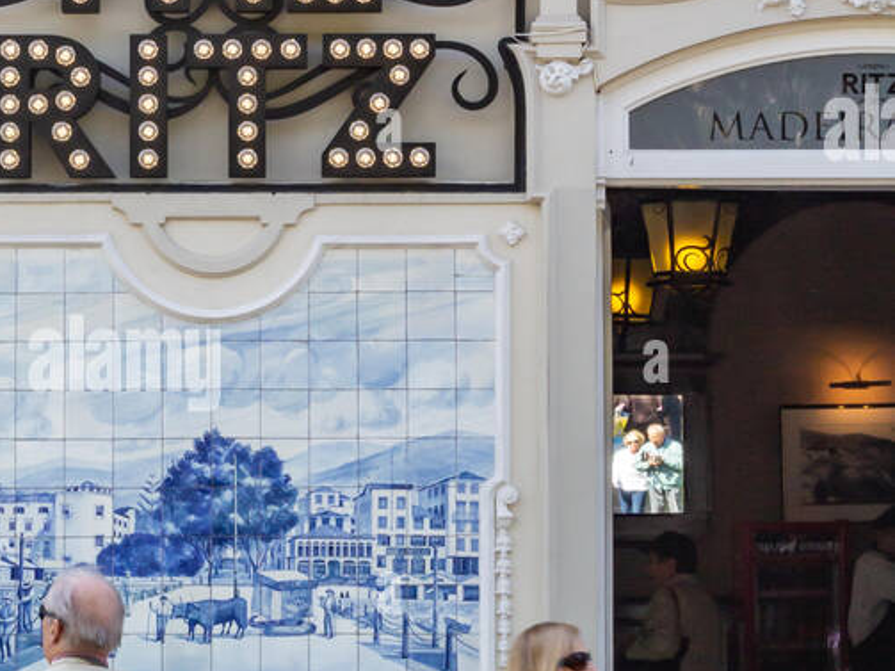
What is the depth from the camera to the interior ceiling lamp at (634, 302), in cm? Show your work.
Edges: (621, 255), (621, 337)
Actual span across the line of sight ≈ 36.6 cm
Span in the image = 337 − 255 = 82 px
Focal length ≈ 2890 px
Distance from the camera = focal length × actual span / span in the image = 2890 × 36.6 / 82 = 1289.9 cm
